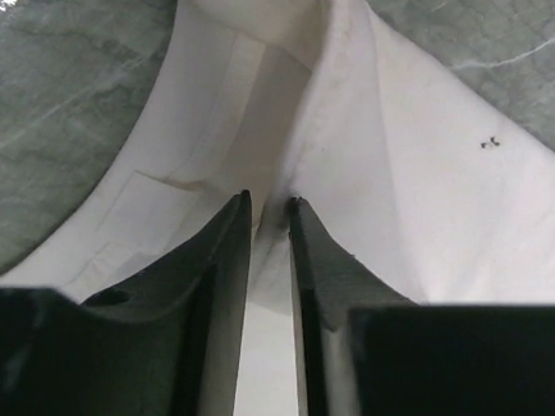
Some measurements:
Could you estimate how far the cloth at (289, 94) is from the fingertips of the gripper? [centimeters] Digits only.

4.3

